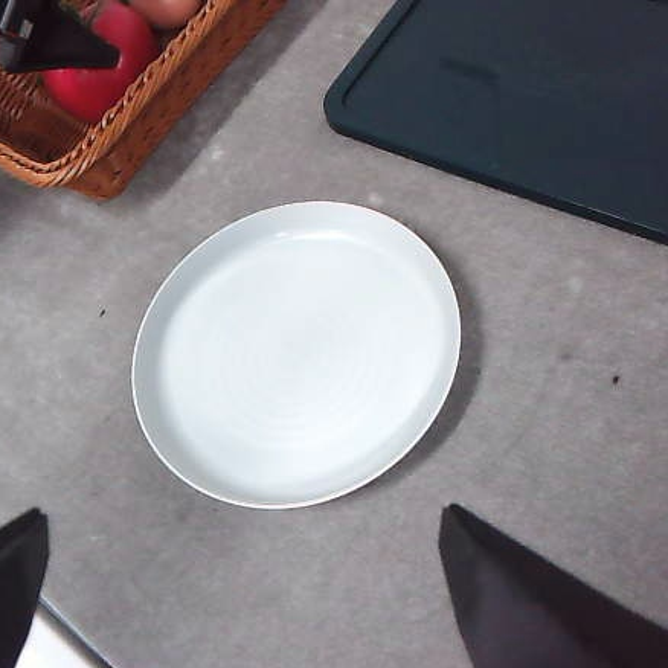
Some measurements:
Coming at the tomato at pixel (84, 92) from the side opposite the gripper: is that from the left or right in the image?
left
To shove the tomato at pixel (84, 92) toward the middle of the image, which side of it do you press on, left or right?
left
